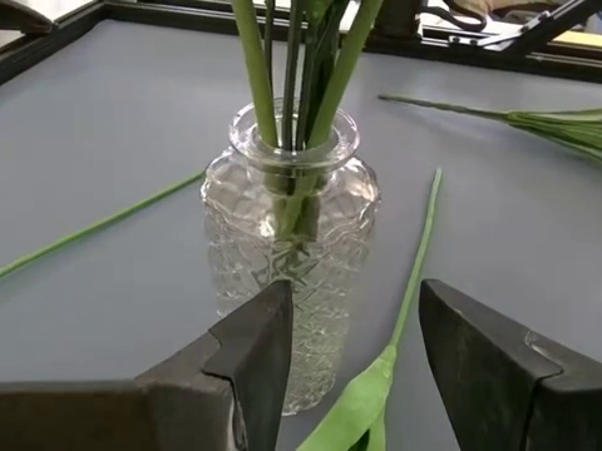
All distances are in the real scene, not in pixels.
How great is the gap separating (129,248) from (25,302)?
5.9 cm

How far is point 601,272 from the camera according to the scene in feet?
0.828

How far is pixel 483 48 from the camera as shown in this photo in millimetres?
463

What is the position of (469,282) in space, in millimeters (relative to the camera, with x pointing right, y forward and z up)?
(104, 244, -35)

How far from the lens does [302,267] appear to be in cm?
12.0

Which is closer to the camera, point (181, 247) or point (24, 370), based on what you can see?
point (24, 370)

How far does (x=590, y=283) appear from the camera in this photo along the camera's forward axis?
245mm

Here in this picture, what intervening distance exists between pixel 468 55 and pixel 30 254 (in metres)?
0.476

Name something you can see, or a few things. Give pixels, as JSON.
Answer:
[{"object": "clear vase", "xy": [291, 238]}]

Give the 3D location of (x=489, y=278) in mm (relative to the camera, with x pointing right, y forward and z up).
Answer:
(118, 247, -33)

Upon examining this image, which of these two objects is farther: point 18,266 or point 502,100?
point 502,100

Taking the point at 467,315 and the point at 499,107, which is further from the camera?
the point at 499,107

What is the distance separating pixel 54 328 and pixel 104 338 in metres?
0.027

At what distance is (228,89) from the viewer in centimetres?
41.1

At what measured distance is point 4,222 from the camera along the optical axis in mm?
265

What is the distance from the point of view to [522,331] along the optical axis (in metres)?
0.072

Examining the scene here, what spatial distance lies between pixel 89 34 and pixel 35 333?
417 millimetres

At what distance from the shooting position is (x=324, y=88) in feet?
0.324
